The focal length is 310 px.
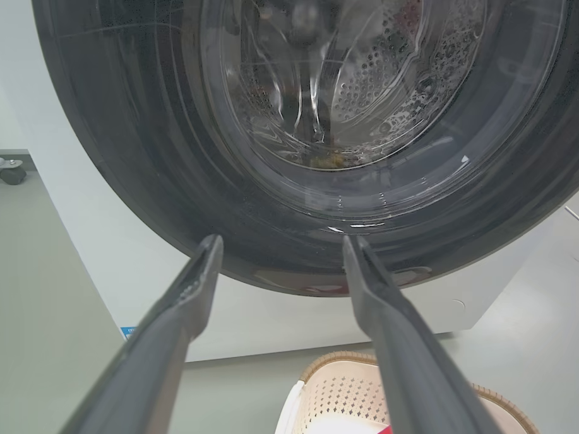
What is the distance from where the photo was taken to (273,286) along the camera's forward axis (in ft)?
1.072

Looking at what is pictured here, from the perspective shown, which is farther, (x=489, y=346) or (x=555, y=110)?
(x=489, y=346)

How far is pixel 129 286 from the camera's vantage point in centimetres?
34.0

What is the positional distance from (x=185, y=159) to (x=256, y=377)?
15.33 inches

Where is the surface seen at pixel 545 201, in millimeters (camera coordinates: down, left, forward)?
(-16, -259, 314)

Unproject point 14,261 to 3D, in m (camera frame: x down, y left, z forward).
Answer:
(0.093, 0.572, 0.613)

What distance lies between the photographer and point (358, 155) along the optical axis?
335mm

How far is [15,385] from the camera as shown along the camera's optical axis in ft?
1.452

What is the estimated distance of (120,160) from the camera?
222 mm

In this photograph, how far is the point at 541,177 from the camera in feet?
0.991

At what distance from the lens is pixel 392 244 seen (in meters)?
0.330

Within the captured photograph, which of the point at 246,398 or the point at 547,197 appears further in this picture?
the point at 246,398

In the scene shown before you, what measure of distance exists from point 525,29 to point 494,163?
0.383 feet

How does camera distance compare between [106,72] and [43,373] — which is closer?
[106,72]

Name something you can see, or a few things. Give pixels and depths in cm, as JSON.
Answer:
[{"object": "basket", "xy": [343, 391], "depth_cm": 39.8}]

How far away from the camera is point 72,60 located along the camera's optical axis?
17.9cm

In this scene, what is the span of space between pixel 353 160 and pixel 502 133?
0.142m

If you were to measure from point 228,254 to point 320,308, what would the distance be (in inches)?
7.29
